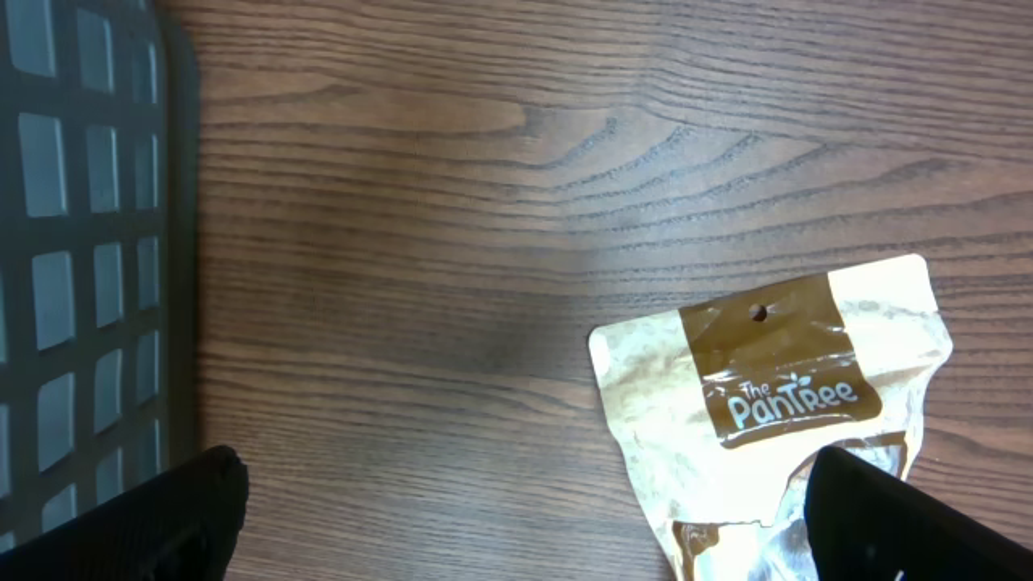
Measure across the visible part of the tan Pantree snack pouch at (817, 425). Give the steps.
Real size: about 14.6 cm
Edges: (630, 472), (923, 399)
Apparent size = sqrt((923 - 630)^2 + (472 - 399)^2) = 302 px
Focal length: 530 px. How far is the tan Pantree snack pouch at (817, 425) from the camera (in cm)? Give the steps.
Distance = focal length * real size / apparent size = 530 * 14.6 / 302 = 25.6 cm
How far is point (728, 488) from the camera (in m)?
0.259
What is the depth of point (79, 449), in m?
0.160
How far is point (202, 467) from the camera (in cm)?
8.3
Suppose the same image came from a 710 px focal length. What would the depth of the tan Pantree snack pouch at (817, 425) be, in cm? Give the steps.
Distance = focal length * real size / apparent size = 710 * 14.6 / 302 = 34.3 cm
